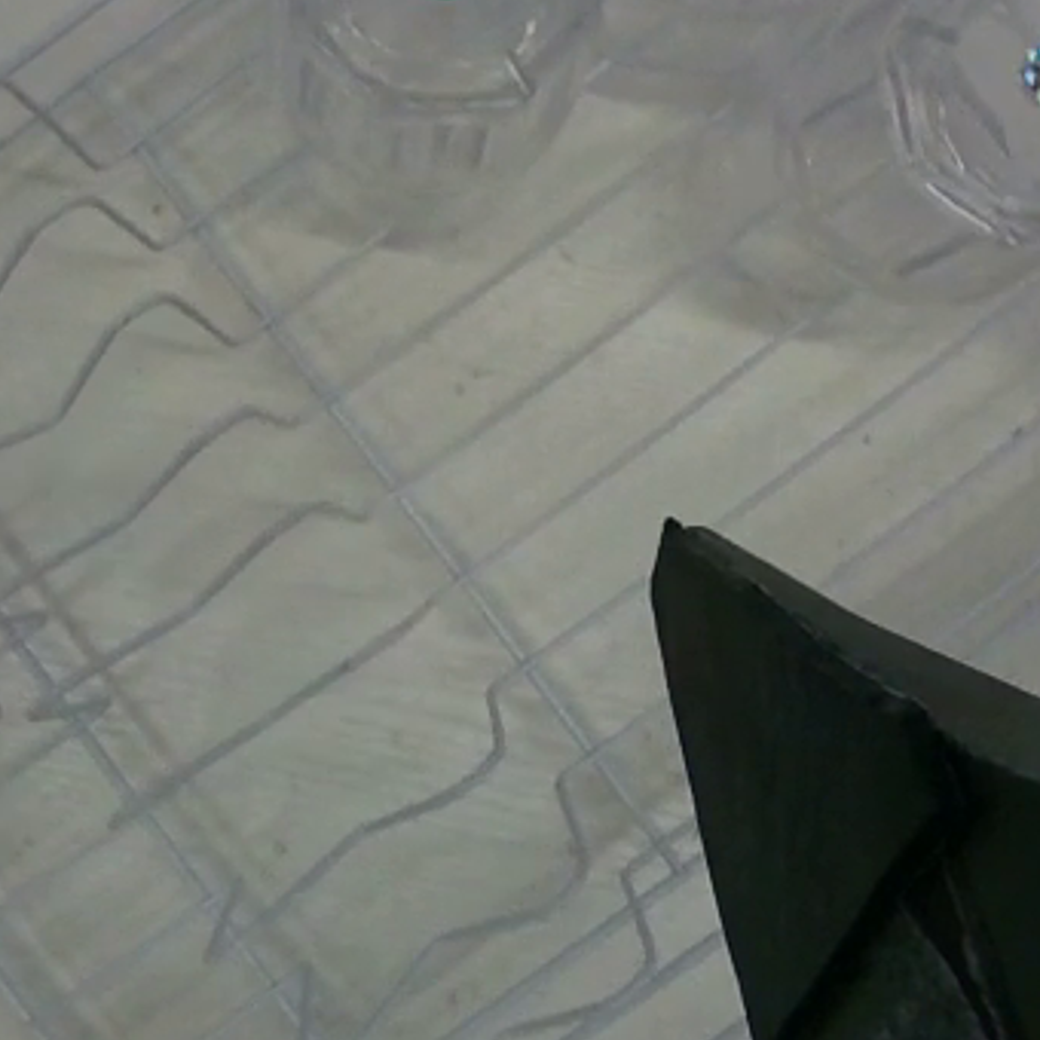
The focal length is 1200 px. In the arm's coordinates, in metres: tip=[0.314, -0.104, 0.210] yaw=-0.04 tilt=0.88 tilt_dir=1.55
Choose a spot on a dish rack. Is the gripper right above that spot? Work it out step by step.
Dish rack: at (301, 833)
Where the gripper would land: (332, 525)
Error right in the picture: about -0.009 m
Error up in the picture: about -0.090 m
Picture right, in the arm's axes = (cos(yaw), sin(yaw)) = (cos(-0.04), sin(-0.04)) = (0.999, -0.040)
Picture up, in the arm's axes = (-sin(yaw), cos(yaw)) = (0.040, 0.999)
Move = error right * picture right + error up * picture up = -0.009 * (0.999, -0.040) + (-0.090) * (0.040, 0.999) = (-0.013, -0.090) m
New position = tip + move = (0.314, -0.104) + (-0.013, -0.090) = (0.301, -0.194) m
Distance to move = sqrt((-0.013)^2 + (-0.090)^2) = 0.091 m
Lined up (within 0.02 m)? 0.091 >= 0.02, so no
